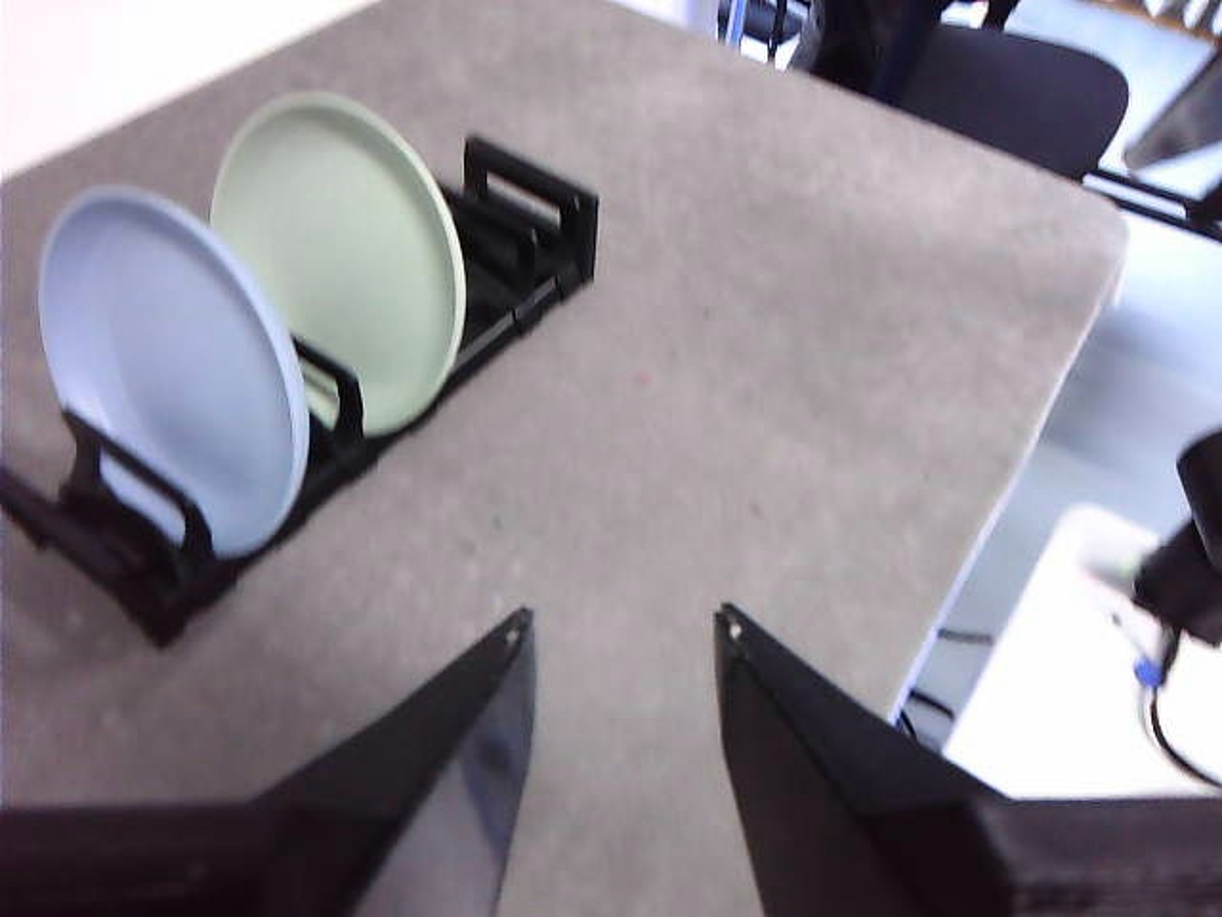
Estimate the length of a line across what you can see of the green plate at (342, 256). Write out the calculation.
Physical size: about 18.4 cm
Edge pixels: (258, 113), (447, 370)
Size in the image = sqrt((447 - 258)^2 + (370 - 113)^2) = 319 px
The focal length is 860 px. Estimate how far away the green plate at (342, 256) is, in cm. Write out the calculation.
Distance = focal length * physical size / size in the image = 860 * 18.4 / 319 = 49.6 cm
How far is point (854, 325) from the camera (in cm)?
66.9
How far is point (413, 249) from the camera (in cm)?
50.6
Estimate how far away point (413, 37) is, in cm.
88.5
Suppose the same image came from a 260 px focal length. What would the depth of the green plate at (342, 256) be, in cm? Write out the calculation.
Distance = focal length * physical size / size in the image = 260 * 18.4 / 319 = 15.0 cm
